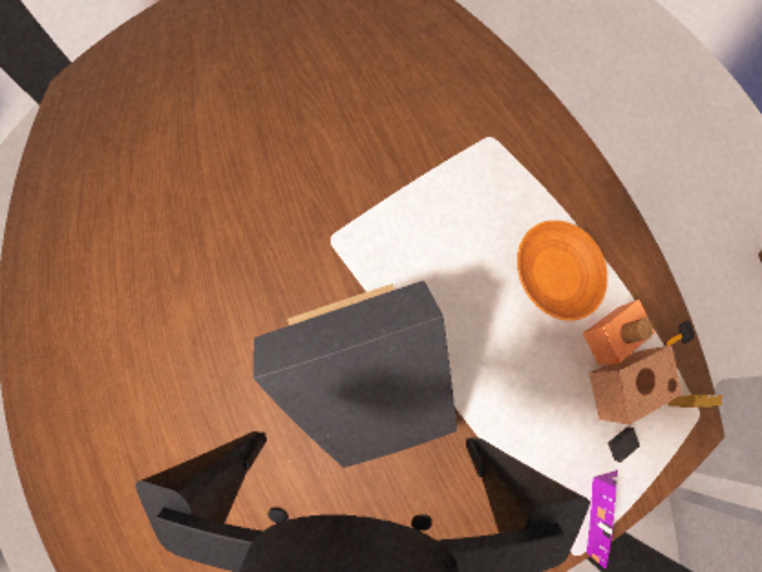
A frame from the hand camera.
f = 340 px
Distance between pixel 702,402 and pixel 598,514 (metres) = 0.175
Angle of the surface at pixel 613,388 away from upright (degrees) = 1
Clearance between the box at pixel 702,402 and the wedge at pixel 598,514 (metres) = 0.104
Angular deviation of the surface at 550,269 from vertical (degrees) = 90
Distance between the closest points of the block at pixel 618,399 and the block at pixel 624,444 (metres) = 0.023
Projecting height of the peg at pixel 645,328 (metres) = 0.030
